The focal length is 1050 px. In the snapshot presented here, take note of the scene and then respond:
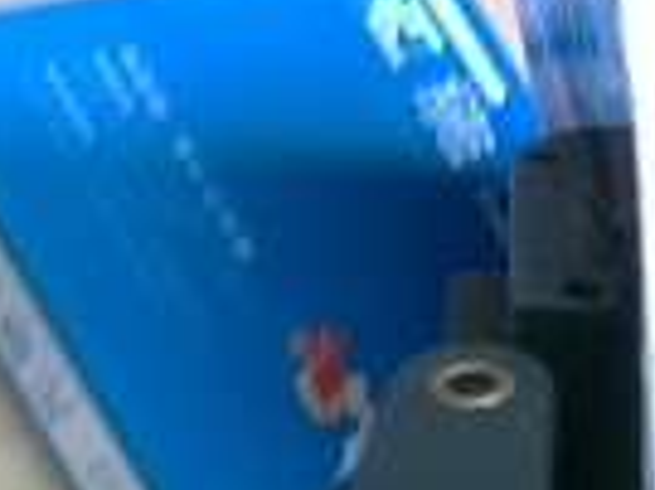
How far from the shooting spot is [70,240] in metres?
0.223

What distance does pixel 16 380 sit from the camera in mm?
231

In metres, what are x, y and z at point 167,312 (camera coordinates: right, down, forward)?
(-0.031, 0.014, 0.228)

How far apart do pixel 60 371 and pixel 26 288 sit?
0.017 meters

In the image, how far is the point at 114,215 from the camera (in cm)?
23.0

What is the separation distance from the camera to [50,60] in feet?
0.775

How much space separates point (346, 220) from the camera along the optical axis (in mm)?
264

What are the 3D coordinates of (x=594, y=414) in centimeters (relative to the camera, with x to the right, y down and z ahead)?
(2.1, 1.3, 8.0)

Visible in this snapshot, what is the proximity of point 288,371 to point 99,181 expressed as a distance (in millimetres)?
57

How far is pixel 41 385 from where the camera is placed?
22.5 cm

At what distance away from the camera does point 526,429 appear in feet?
0.224

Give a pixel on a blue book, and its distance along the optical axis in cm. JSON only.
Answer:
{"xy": [211, 215], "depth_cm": 24.3}

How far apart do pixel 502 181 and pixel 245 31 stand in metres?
0.085

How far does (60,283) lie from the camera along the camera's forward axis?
0.218 metres

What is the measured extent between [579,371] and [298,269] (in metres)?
0.173

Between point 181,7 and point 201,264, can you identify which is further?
point 181,7
